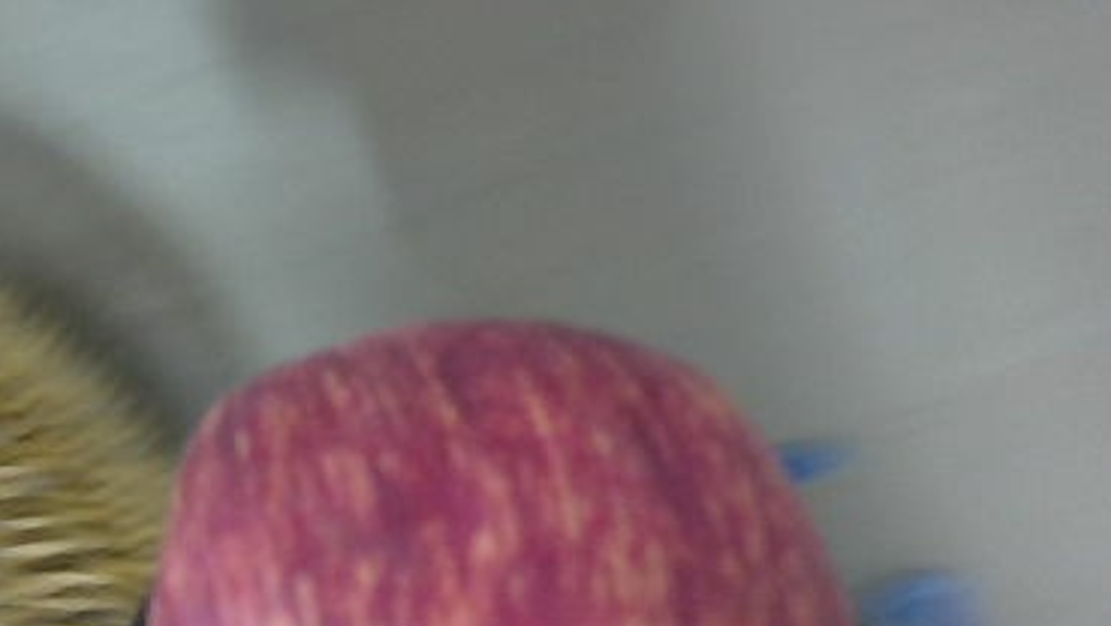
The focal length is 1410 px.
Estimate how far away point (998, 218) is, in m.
0.247
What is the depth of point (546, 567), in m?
0.108
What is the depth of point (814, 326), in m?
0.253
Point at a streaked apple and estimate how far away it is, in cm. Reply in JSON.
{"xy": [501, 600], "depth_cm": 10.7}
